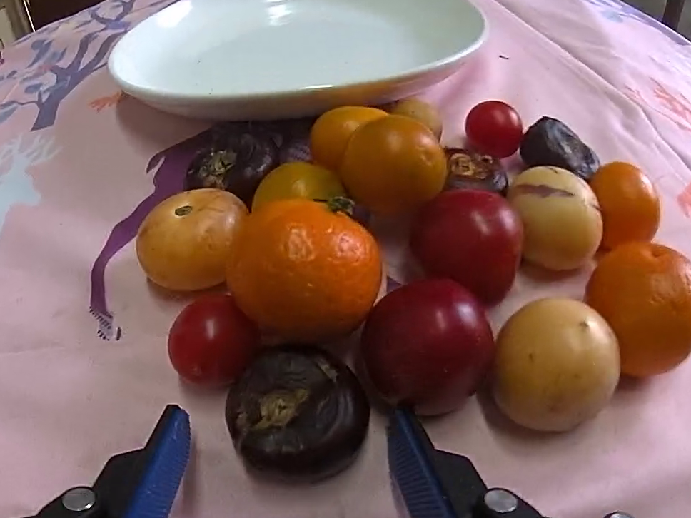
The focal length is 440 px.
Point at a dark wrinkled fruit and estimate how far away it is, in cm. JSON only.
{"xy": [295, 408], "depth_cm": 11.5}
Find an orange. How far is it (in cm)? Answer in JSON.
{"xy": [303, 270], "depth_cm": 11.5}
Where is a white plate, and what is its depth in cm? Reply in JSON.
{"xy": [311, 41], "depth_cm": 27.2}
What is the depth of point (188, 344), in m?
0.13
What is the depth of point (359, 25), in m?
0.28
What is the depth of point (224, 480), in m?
0.12
